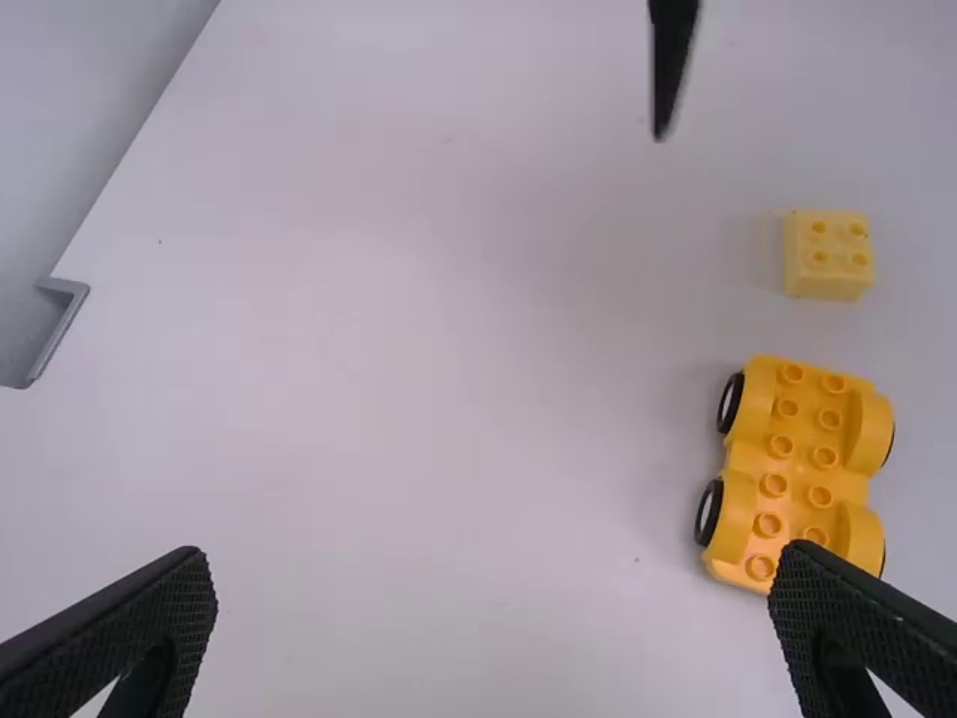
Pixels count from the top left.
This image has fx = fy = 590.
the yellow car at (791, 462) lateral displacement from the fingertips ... right 11.8 centimetres
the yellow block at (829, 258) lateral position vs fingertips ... right 15.4 centimetres
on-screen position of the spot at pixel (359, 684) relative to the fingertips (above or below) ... below
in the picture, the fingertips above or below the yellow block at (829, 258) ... below
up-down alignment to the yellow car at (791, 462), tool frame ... down 6.3 centimetres
